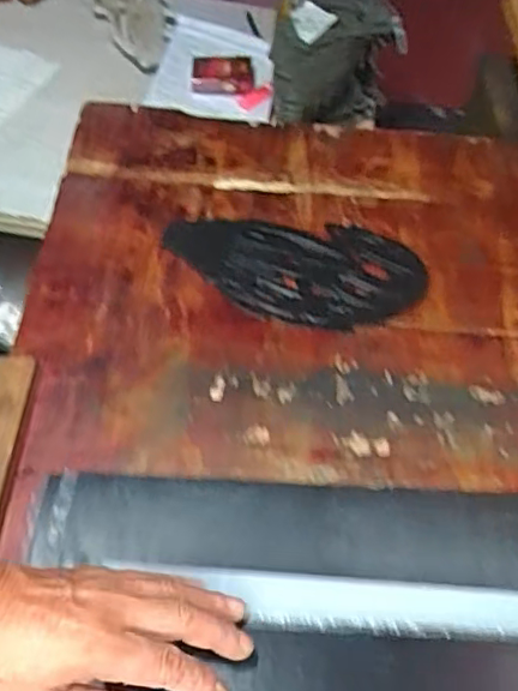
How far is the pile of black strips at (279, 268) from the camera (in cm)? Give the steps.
Edges: (166, 249), (424, 263)
Actual size ≈ 25.7 cm
Size in pixels = √((424 - 166)² + (263 - 249)²) = 258 px
Focal length ≈ 680 px
Distance = focal length · actual size / size in pixels = 680 · 25.7 / 258 = 67.7 cm
